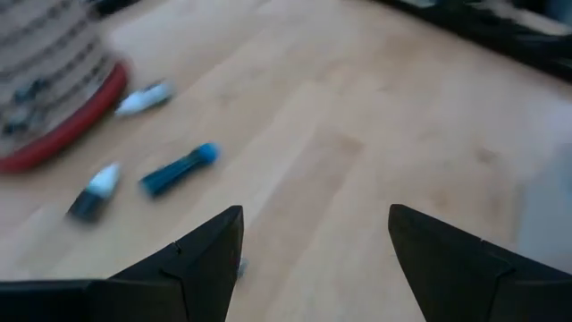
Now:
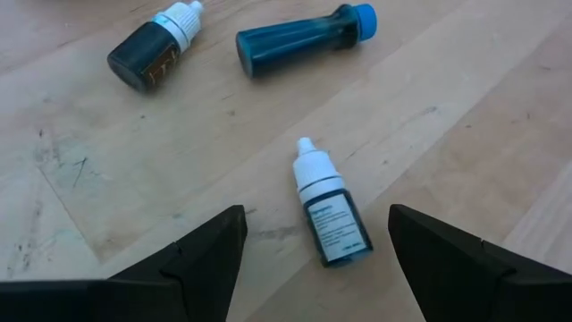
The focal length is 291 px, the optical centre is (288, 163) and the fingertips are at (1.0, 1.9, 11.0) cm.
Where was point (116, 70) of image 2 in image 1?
[70, 219]
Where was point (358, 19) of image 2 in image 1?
[204, 153]
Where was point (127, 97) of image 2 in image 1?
[80, 229]
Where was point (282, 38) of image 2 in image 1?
[165, 175]
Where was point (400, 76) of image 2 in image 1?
[237, 173]
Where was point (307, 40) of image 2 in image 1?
[179, 171]
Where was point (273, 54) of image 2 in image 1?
[164, 183]
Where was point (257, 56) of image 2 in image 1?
[155, 186]
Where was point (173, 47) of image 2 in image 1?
[100, 200]
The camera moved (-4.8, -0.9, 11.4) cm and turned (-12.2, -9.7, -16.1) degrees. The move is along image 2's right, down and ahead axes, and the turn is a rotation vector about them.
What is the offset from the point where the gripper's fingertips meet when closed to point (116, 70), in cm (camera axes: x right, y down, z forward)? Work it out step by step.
Match in image 1: (70, 219)
Lens distortion: small, but the point shifts too little to triangulate reliably
Estimated depth: about 11.5 cm
Right of the camera: about -6.9 cm
Down from the camera: about -3.8 cm
From the fingertips = (right, down, depth) - fingertips = (-6.9, -3.8, 11.5) - (1.0, 1.9, 11.0) = (-7.9, -5.7, 0.5) cm
Between the fingers? no
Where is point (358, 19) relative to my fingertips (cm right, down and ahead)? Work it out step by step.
Match in image 1: (204, 153)
Lens distortion: small
Corrected for the turn = (204, 153) rotated by (12.2, 9.7, 16.1) degrees = (268, 75)
Parallax in x = 268 - 358 = -90 px
Pixels from centre = 268 - 288 = -20 px
Depth = (focal length * move right - pixels from centre * move ahead) / parallax = (291 * (-4.8) - (-20) * 11.4) / (-90) = (-1396.8 - (-228)) / (-90) = -1168.8 / (-90) = 13.0 cm
Right of the camera = (x - centre x) * depth / focal length = (358 - 288) * 13.0 / 291 = 3.1 cm
Down from the camera = (y - centre y) * depth / focal length = (19 - 163) * 13.0 / 291 = -6.4 cm
From the fingertips = (right, down, depth) - fingertips = (3.1, -6.4, 13.0) - (1.0, 1.9, 11.0) = (2.1, -8.3, 2.0) cm
Between the fingers? no
